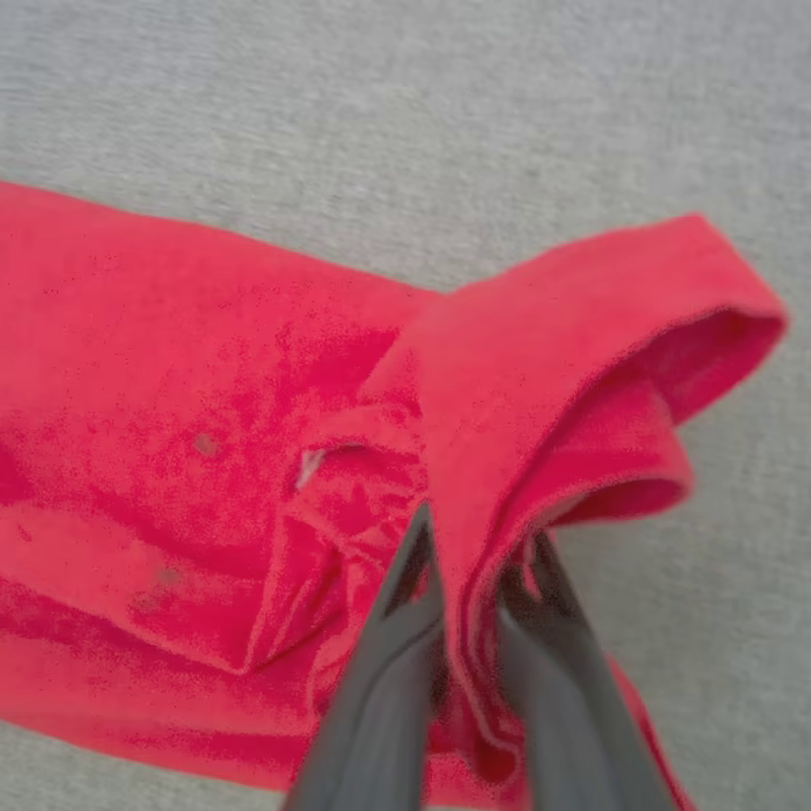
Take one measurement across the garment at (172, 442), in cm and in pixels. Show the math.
Physical size ≈ 13.8 cm
Edges: (142, 759), (193, 226)
Size in pixels = √((193 - 142)² + (759 - 226)²) = 535 px
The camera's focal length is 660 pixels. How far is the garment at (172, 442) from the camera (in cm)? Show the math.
Depth = focal length × physical size / size in pixels = 660 × 13.8 / 535 = 17.0 cm
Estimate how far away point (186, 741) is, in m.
0.163
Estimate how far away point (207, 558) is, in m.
0.163
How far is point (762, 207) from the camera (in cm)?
16.5
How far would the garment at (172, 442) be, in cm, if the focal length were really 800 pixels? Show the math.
Depth = focal length × physical size / size in pixels = 800 × 13.8 / 535 = 20.6 cm
